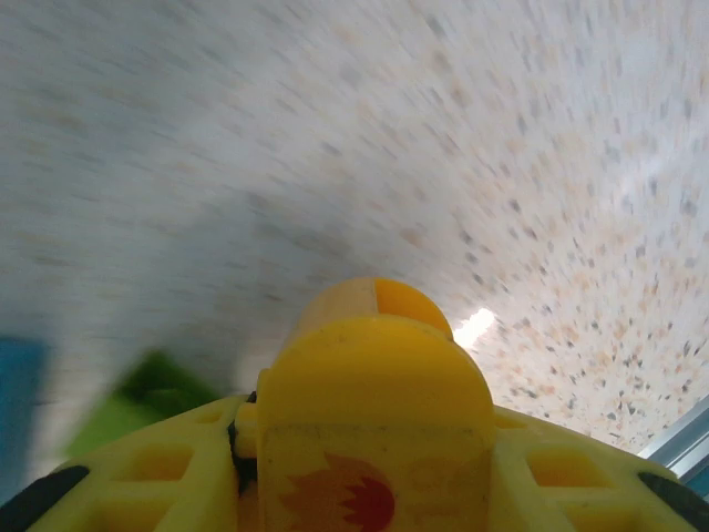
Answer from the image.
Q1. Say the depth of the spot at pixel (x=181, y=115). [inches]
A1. approx. 4.7 in

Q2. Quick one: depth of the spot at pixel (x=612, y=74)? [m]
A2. approx. 0.131 m

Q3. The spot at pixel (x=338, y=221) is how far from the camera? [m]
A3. approx. 0.126 m

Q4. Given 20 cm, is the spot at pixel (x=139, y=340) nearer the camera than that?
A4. yes

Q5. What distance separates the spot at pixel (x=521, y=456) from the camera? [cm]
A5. approx. 6.6 cm

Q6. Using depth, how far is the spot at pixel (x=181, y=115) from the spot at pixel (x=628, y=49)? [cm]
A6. approx. 13.5 cm

